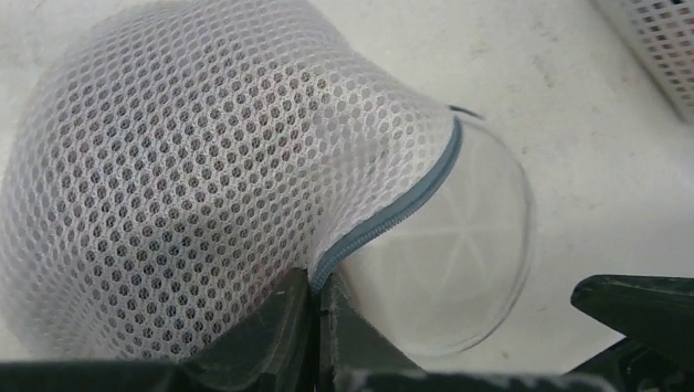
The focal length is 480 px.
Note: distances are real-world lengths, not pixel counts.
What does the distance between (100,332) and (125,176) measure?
0.046 meters

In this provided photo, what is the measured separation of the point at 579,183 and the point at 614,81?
4.20 inches

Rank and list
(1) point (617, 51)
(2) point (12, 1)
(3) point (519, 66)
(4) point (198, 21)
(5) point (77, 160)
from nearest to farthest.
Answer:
(5) point (77, 160), (4) point (198, 21), (2) point (12, 1), (3) point (519, 66), (1) point (617, 51)

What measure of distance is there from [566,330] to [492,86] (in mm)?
197

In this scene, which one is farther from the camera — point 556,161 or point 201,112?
point 556,161

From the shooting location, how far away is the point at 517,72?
0.366 m

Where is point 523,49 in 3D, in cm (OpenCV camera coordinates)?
(13.3, -11.1, 37.2)

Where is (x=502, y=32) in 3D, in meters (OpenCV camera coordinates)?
(0.114, -0.120, 0.362)

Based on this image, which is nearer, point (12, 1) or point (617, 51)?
point (12, 1)

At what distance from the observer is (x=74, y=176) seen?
0.407 feet

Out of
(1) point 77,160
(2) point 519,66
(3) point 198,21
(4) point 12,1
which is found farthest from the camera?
(2) point 519,66

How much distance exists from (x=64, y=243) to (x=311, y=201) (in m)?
0.067

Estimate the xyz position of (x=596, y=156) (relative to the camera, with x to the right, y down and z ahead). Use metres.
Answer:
(0.208, -0.033, 0.406)

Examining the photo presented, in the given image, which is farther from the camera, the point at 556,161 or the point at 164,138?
the point at 556,161

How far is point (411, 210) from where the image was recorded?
13.2cm

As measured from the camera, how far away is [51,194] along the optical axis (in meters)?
0.124

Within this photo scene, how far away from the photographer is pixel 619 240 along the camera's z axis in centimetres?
41.4

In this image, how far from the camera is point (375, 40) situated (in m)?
0.305

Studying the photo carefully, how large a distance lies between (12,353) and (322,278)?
16.3cm

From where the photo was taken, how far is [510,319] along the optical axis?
1.125ft

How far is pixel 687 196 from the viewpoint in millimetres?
472

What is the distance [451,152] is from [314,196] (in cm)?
4.2

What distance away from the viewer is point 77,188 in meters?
0.124
